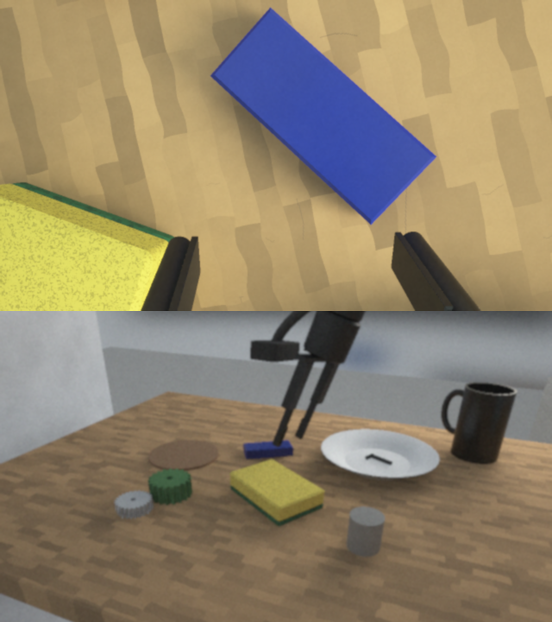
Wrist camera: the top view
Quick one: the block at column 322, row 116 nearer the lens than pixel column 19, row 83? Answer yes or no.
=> Yes.
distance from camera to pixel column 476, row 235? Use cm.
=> 13.2 cm.
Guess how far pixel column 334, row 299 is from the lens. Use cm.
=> 13.8 cm.
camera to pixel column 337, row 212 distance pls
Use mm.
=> 137 mm.
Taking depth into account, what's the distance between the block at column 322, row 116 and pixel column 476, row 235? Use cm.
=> 6.7 cm.
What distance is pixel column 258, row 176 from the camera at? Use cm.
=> 14.0 cm.
